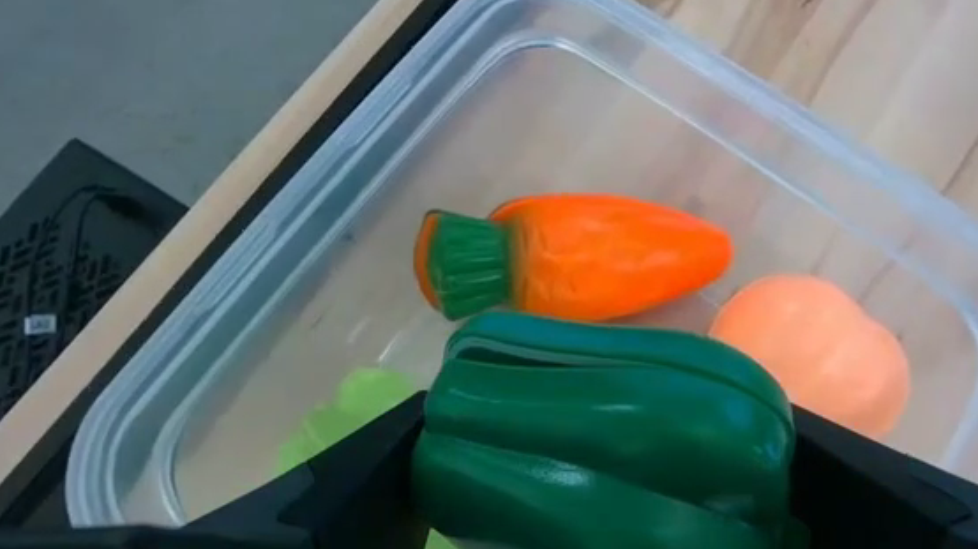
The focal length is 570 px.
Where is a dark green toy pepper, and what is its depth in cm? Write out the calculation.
Position in the image: (606, 440)
Opposite edges: (414, 453), (788, 495)
Span in the image = √((788 - 414)² + (495 - 453)²) = 376 px
Actual span ≈ 5.2 cm
Depth = focal length × actual span / span in the image = 570 × 5.2 / 376 = 7.9 cm
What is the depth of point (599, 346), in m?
0.09
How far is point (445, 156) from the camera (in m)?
0.20
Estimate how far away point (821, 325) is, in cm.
14.2
